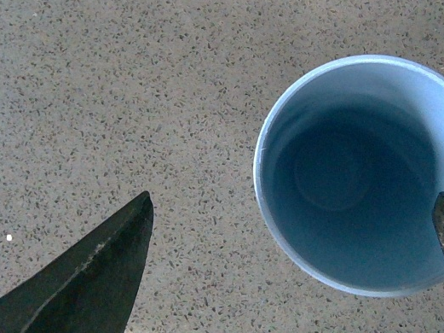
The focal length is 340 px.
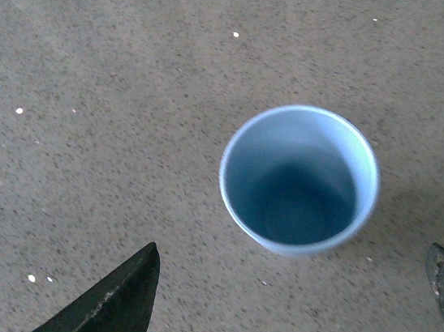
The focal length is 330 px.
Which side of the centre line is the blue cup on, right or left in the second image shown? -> right
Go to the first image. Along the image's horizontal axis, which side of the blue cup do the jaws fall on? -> left
